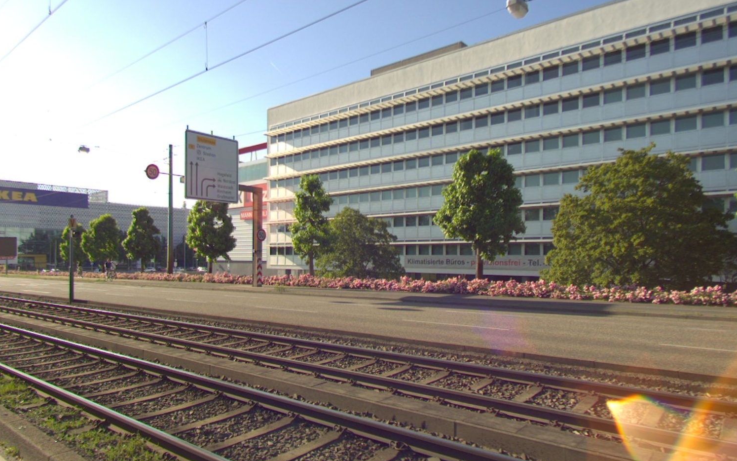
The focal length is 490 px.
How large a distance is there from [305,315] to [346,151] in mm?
54033

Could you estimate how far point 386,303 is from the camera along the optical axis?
64.5ft

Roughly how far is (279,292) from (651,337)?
18.0 metres

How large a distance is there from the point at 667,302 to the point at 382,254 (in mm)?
33675

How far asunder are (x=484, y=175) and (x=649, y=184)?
14164 mm

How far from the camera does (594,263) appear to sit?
31.2 m

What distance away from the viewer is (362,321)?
12.8 meters

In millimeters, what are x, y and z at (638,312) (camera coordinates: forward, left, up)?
(15916, -8224, -2470)

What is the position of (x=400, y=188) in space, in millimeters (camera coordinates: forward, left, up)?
(61369, -3790, 4993)

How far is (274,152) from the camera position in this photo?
7605 centimetres

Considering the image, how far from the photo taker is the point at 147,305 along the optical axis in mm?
17621

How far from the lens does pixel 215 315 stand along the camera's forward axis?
14.1 m

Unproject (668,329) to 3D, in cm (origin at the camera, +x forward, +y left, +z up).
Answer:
(1186, -678, -220)

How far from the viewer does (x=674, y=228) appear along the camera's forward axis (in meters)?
29.0

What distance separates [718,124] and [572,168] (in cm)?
1117

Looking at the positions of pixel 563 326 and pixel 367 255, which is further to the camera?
pixel 367 255

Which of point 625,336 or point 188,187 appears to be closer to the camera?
point 625,336

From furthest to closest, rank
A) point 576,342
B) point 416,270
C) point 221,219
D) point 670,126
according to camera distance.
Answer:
point 416,270 → point 670,126 → point 221,219 → point 576,342

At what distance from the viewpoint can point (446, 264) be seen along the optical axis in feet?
187

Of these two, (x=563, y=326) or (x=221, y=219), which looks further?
(x=221, y=219)

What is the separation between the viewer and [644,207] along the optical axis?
1204 inches

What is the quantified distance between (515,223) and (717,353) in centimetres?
1426

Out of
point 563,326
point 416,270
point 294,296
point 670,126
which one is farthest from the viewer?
point 416,270
